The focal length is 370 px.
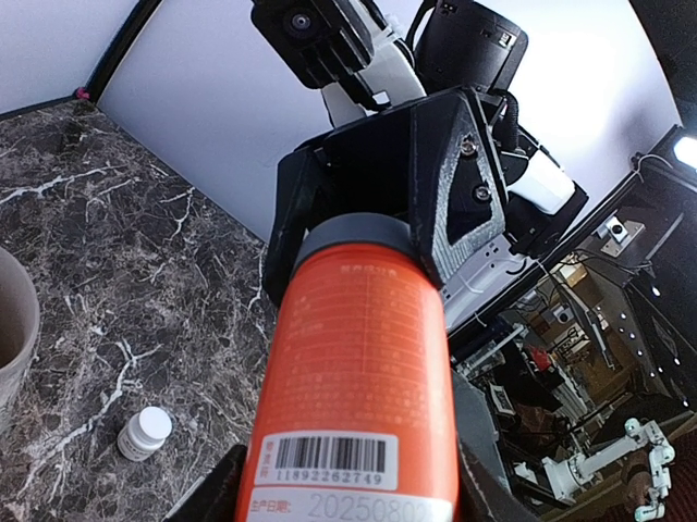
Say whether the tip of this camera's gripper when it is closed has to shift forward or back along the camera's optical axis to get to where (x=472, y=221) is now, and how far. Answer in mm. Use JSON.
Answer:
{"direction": "forward", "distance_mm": 55}

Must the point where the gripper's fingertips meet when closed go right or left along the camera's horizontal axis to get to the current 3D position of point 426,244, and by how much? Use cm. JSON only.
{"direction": "right", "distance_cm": 2.2}

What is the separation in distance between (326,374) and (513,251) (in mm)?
483

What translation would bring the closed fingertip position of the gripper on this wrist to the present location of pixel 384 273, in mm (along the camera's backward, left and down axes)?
(-8, -10, -51)

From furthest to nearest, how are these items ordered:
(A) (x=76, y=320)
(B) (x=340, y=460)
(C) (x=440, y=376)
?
(A) (x=76, y=320), (C) (x=440, y=376), (B) (x=340, y=460)

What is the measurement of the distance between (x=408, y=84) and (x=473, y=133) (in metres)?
0.051

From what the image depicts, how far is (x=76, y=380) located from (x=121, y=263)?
17.4cm

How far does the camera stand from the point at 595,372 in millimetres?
3729

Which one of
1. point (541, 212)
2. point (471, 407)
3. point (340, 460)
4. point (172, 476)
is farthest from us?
point (471, 407)

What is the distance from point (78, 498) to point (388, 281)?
297 millimetres

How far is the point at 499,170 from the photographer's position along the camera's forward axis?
0.157m

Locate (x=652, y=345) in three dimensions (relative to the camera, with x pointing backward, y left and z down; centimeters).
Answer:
(-403.7, -459.1, 121.1)

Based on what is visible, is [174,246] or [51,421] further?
[174,246]

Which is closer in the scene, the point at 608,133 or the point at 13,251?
the point at 13,251

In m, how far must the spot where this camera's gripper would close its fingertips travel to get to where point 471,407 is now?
0.909

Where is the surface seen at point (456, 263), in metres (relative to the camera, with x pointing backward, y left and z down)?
(-0.121, -0.039, 0.000)

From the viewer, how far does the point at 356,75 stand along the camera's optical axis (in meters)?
0.160

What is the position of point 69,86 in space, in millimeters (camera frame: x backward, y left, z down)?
(-523, 511, -333)

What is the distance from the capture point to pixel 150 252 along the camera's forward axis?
1.499 feet

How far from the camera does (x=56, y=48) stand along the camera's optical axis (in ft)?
1.342

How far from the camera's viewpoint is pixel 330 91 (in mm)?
178

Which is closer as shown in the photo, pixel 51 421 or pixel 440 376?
pixel 440 376

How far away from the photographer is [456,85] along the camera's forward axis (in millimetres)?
202

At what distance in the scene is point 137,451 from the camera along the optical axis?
0.249m

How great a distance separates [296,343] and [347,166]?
0.368 feet

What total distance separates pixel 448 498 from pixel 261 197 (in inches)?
28.66

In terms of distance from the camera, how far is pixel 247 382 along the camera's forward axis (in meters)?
0.435
